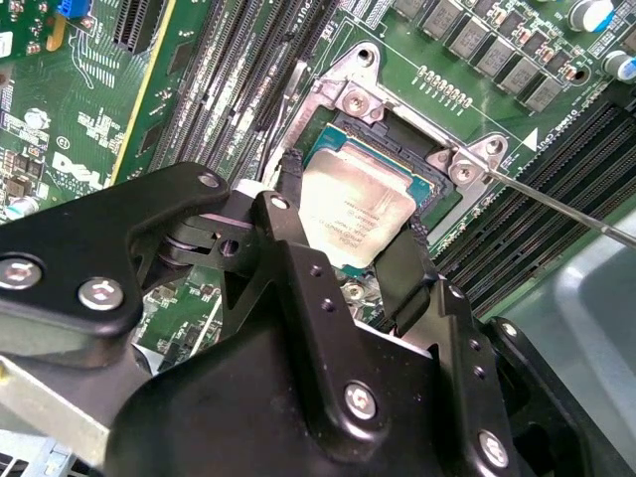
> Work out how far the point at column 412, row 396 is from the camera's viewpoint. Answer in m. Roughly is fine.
0.08 meters.
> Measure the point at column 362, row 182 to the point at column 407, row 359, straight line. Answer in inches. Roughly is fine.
3 inches.
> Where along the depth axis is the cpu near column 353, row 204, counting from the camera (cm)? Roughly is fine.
14 centimeters.
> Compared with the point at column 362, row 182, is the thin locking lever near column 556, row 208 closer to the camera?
Yes.
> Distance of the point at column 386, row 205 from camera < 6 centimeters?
No.
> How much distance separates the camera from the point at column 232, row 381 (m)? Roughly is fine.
0.06 meters.
